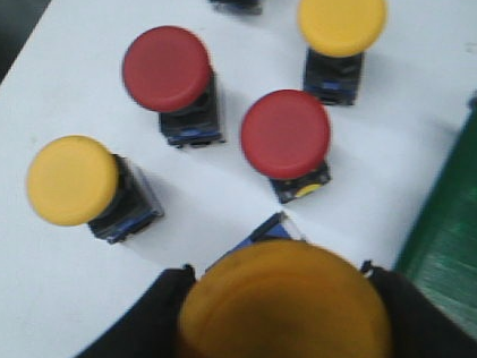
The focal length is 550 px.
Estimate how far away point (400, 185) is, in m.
0.297
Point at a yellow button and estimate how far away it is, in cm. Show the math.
Location: (342, 7)
Edge pixels: (298, 14), (385, 14)
Size in the image = 385 - 298 = 87 px
Actual size ≈ 3.7 cm
Distance from the camera = focal length · actual size / size in the image = 550 · 3.7 / 87 = 23.4 cm
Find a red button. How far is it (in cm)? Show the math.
Location: (167, 64)
Edge pixels: (125, 82), (208, 55)
Size in the image = √((208 - 125)² + (82 - 55)²) = 87 px
Actual size ≈ 3.7 cm
Distance from the camera = focal length · actual size / size in the image = 550 · 3.7 / 87 = 23.4 cm
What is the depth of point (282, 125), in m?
0.230
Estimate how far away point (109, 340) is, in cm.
8.9
